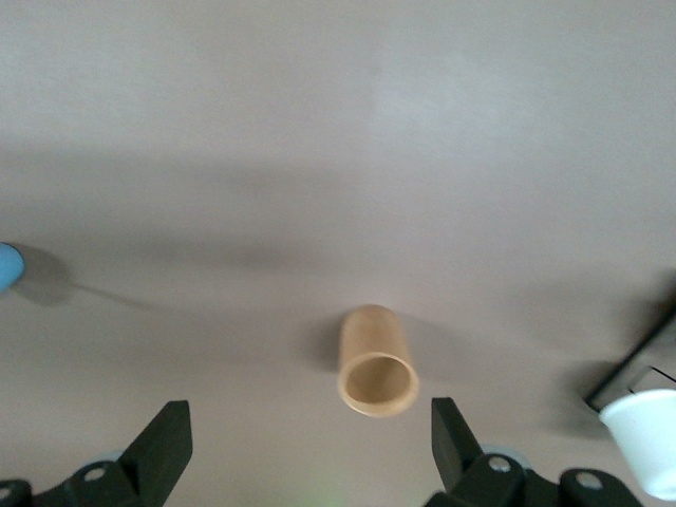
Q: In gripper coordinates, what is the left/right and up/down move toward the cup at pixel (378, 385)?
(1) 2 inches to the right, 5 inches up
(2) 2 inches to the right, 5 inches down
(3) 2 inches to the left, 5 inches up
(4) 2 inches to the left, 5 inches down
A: (2) 2 inches to the right, 5 inches down
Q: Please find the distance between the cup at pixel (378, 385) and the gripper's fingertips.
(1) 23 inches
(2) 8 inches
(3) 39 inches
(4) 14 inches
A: (4) 14 inches
